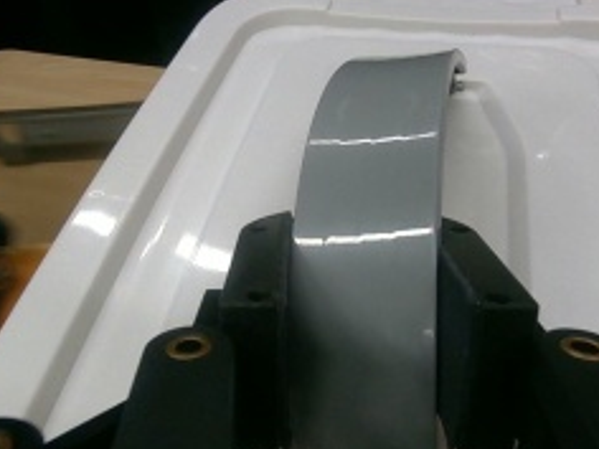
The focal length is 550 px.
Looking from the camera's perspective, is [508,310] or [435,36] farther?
[435,36]

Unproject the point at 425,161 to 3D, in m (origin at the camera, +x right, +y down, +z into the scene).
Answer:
(0.023, -0.012, 0.101)

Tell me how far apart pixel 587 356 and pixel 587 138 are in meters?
0.135

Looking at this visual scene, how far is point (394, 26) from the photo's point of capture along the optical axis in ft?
0.758

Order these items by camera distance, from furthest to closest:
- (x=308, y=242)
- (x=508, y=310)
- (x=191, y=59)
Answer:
(x=191, y=59) > (x=308, y=242) > (x=508, y=310)

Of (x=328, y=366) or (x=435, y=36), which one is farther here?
(x=435, y=36)

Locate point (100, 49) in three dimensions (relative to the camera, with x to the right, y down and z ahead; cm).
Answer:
(-51.9, -45.5, 144.0)

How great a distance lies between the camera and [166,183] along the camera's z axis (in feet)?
0.582

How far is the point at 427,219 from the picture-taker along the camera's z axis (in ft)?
0.304

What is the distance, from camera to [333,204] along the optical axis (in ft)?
0.322

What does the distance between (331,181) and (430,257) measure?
25 millimetres

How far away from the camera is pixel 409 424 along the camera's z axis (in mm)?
87

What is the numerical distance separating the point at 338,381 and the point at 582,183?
118mm

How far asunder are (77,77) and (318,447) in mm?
600

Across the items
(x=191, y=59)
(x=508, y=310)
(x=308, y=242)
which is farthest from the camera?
(x=191, y=59)

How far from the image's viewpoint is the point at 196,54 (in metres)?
0.216

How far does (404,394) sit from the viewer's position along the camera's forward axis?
3.44 inches

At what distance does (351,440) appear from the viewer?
90 mm

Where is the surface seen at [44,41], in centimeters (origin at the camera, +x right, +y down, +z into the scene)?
(-59.0, -42.3, 127.8)

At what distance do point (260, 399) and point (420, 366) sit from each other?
0.027 meters

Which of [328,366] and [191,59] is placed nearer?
[328,366]

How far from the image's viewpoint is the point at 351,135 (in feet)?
0.380
